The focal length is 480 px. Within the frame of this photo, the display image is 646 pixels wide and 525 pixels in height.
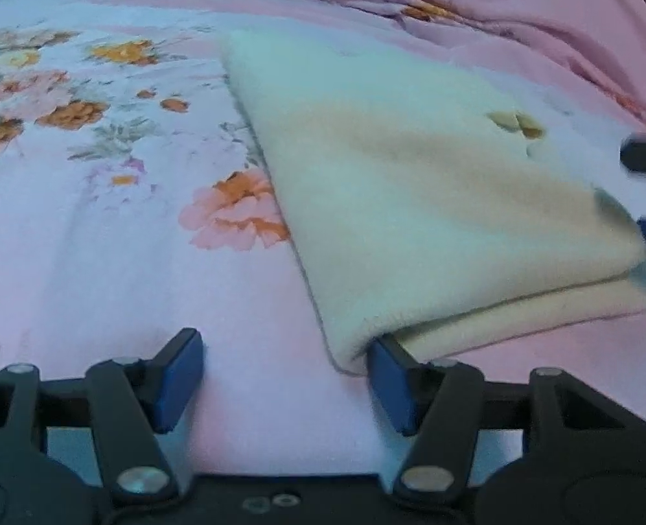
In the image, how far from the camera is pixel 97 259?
0.535 feet

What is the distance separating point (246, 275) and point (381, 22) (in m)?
0.62

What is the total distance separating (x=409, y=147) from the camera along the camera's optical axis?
0.704 ft

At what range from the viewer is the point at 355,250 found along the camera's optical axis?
0.17 m

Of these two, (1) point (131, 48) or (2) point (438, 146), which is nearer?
(2) point (438, 146)

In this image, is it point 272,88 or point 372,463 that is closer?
point 372,463

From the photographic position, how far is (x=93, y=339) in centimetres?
13.5

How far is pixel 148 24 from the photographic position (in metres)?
0.48

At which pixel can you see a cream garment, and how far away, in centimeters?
(429, 202), 19.5 centimeters

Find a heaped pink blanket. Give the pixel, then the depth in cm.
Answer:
(525, 8), 56.5 cm

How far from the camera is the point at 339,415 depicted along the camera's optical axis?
0.13m

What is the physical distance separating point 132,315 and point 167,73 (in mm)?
262

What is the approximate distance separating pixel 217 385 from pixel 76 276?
67 millimetres

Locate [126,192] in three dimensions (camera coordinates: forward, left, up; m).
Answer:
(0.202, 0.088, 0.031)

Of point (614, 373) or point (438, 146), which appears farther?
point (438, 146)

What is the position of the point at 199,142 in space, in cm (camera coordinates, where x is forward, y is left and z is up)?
(25.1, 6.7, 6.5)

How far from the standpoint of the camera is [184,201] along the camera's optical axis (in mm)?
204

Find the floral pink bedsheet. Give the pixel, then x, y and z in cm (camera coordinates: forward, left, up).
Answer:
(40, 208), at (18.1, 12.1, 2.2)

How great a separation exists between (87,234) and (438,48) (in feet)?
1.75

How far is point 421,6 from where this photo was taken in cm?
66.3
